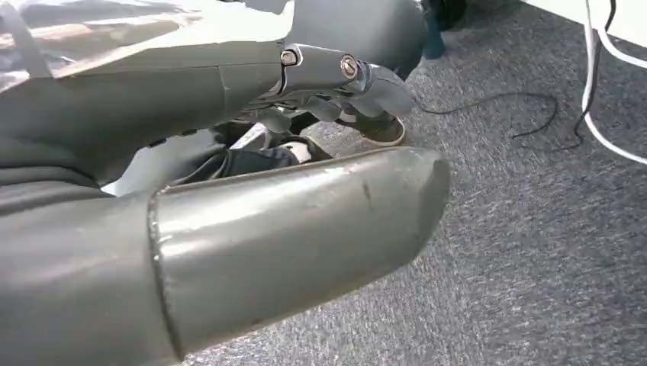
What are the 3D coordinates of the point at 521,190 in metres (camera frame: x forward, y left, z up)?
(0.722, -0.419, -0.004)

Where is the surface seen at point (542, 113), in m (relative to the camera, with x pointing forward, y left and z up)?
(0.796, -0.516, 0.184)

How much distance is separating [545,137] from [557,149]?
42mm

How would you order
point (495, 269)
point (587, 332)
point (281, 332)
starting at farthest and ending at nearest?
point (281, 332) > point (495, 269) > point (587, 332)

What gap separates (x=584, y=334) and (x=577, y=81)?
593 mm

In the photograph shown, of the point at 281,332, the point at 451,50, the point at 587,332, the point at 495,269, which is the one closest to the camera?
the point at 587,332

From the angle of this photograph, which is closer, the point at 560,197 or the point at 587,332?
the point at 587,332

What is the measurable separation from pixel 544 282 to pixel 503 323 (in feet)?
0.356

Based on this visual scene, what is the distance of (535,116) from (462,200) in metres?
0.280

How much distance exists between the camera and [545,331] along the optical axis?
0.570 metres

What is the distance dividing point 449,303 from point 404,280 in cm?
10.9

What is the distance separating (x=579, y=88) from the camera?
0.786m

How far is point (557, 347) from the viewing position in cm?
55.2

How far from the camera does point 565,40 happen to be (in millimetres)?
872

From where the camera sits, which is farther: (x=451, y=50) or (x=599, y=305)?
(x=451, y=50)

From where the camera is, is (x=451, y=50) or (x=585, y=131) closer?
(x=585, y=131)

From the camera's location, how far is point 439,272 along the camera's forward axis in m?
0.718

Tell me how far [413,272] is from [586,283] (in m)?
0.317

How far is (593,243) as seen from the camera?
0.604 metres

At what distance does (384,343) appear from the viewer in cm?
69.8

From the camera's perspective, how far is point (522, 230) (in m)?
0.678

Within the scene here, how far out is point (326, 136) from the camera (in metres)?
1.152

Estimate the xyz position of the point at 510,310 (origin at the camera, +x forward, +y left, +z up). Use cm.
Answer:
(61.4, -33.6, -23.1)
